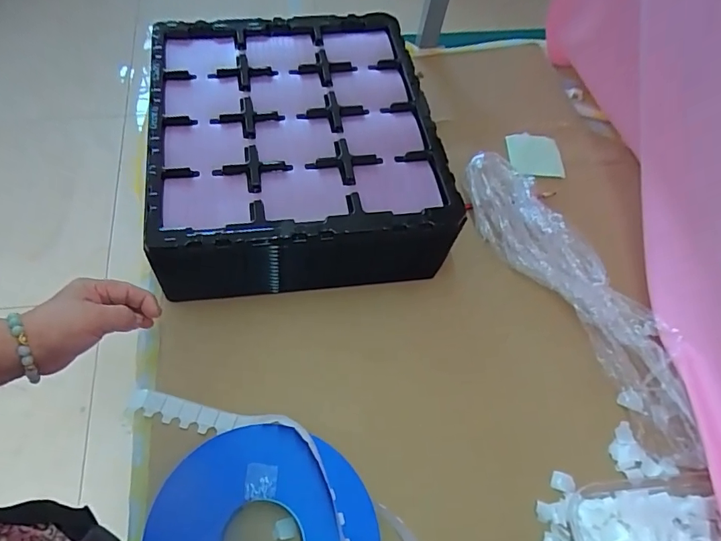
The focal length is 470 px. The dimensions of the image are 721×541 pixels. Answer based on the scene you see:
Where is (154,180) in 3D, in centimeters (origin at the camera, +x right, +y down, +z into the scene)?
(-22.9, -9.9, 49.7)

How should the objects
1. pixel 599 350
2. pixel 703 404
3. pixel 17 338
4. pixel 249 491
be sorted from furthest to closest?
pixel 599 350
pixel 703 404
pixel 249 491
pixel 17 338

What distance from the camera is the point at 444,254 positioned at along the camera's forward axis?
567 millimetres

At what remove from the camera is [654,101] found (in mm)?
635

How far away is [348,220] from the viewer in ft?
1.646

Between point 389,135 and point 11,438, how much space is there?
4.219 ft

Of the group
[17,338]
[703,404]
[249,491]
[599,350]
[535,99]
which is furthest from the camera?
[535,99]

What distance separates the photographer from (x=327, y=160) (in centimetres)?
54.9

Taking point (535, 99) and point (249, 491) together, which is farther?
point (535, 99)

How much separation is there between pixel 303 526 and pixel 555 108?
72.7 centimetres

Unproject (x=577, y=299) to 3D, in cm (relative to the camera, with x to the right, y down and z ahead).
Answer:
(24.7, 3.5, 57.6)

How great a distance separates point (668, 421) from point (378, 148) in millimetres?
447

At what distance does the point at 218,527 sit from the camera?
40.0 cm

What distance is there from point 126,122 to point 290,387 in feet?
6.088

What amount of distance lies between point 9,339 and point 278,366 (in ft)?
1.239

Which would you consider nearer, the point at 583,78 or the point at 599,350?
the point at 599,350

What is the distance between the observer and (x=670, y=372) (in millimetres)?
539

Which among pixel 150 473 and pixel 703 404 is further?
pixel 703 404

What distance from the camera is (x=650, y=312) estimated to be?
0.571 m

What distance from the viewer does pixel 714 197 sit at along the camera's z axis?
56.1cm

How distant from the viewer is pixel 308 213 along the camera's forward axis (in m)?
0.508

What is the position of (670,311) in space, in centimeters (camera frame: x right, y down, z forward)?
(34.0, 4.7, 56.2)
